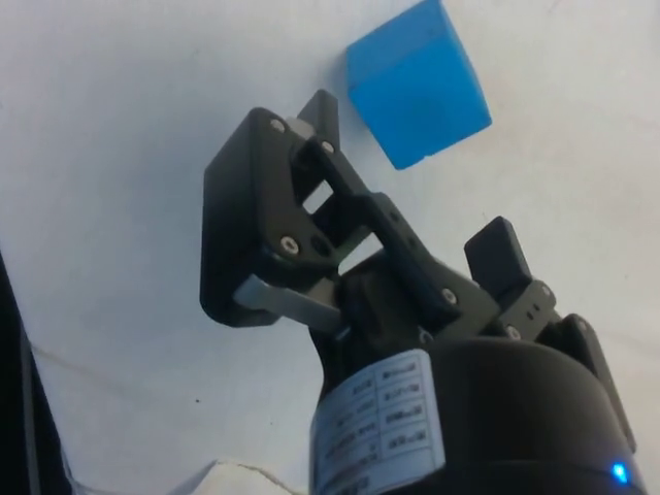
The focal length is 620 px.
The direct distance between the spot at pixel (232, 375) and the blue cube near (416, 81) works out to 0.297 meters.
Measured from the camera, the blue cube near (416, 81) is 0.273 meters away.
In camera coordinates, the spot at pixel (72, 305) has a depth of 0.445 meters.
